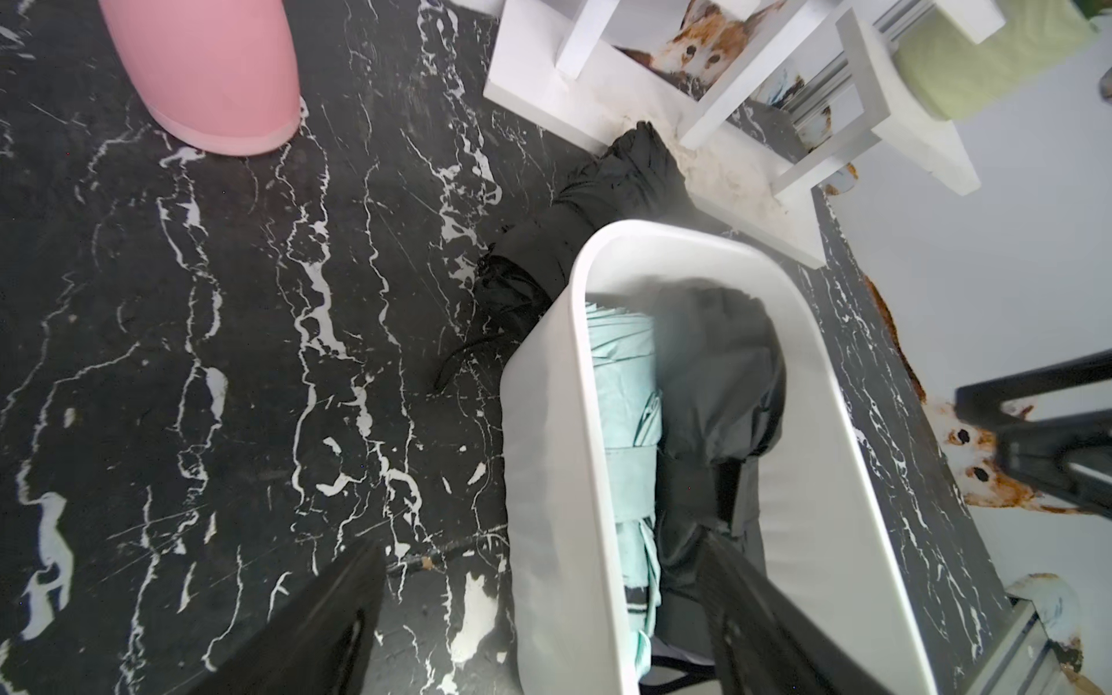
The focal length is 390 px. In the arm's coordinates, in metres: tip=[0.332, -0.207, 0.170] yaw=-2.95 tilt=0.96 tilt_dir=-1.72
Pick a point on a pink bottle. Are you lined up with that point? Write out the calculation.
Pink bottle: pixel (206, 54)
Spot straight below the gripper: (428, 538)
Offset right in the picture: about -0.145 m
Offset up in the picture: about 0.205 m
Picture right, in the arm's axes = (cos(yaw), sin(yaw)) = (cos(-2.95), sin(-2.95)) = (-0.982, -0.190)
Picture up, in the arm's axes = (-sin(yaw), cos(yaw)) = (0.190, -0.982)
Move = offset right * picture right + offset up * picture up = -0.145 * (-0.982, -0.190) + 0.205 * (0.190, -0.982) = (0.181, -0.174) m
New position = tip + move = (0.332, -0.207) + (0.181, -0.174) = (0.513, -0.381) m
Distance to move = sqrt(0.181^2 + (-0.174)^2) = 0.251 m
Lined up (within 0.02 m)? 0.251 >= 0.02, so no
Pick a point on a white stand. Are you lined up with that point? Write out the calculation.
White stand: pixel (897, 121)
Spot straight below the gripper: (428, 538)
Offset right in the picture: about 0.325 m
Offset up in the picture: about 0.298 m
Picture right, in the arm's axes = (cos(yaw), sin(yaw)) = (cos(-2.95), sin(-2.95)) = (-0.982, -0.190)
Picture up, in the arm's axes = (-sin(yaw), cos(yaw)) = (0.190, -0.982)
Move = offset right * picture right + offset up * picture up = 0.325 * (-0.982, -0.190) + 0.298 * (0.190, -0.982) = (-0.263, -0.354) m
New position = tip + move = (0.332, -0.207) + (-0.263, -0.354) = (0.069, -0.561) m
Distance to move = sqrt((-0.263)^2 + (-0.354)^2) = 0.441 m
Lined up (within 0.02 m)? 0.441 >= 0.02, so no
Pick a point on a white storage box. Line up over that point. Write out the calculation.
White storage box: pixel (828, 548)
Spot straight below the gripper: (428, 538)
Offset right in the picture: about 0.186 m
Offset up in the picture: about -0.004 m
Picture right, in the arm's axes = (cos(yaw), sin(yaw)) = (cos(-2.95), sin(-2.95)) = (-0.982, -0.190)
Picture up, in the arm's axes = (-sin(yaw), cos(yaw)) = (0.190, -0.982)
Move = offset right * picture right + offset up * picture up = 0.186 * (-0.982, -0.190) + (-0.004) * (0.190, -0.982) = (-0.183, -0.031) m
New position = tip + move = (0.332, -0.207) + (-0.183, -0.031) = (0.149, -0.238) m
Distance to move = sqrt((-0.183)^2 + (-0.031)^2) = 0.186 m
Lined up before the move (within 0.02 m)? 0.186 >= 0.02, so no
